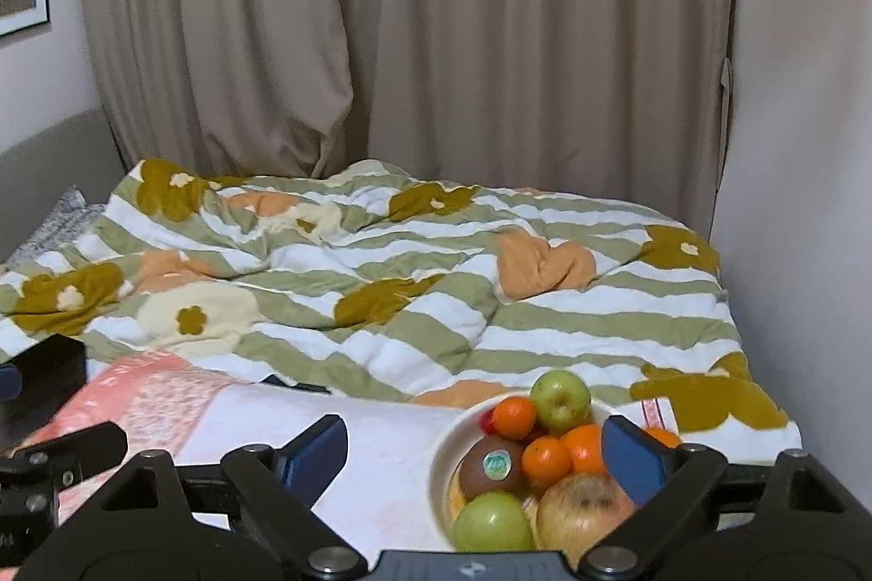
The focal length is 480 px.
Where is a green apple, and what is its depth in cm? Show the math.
Location: (561, 399)
Edge pixels: (547, 372), (574, 426)
Span in pixels = √((574 - 547)² + (426 - 372)²) = 60 px
Actual span ≈ 5.1 cm
Distance from the camera = focal length · actual span / span in pixels = 480 · 5.1 / 60 = 40.8 cm
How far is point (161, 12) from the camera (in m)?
1.095
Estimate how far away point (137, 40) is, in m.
1.139
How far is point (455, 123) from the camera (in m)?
1.395
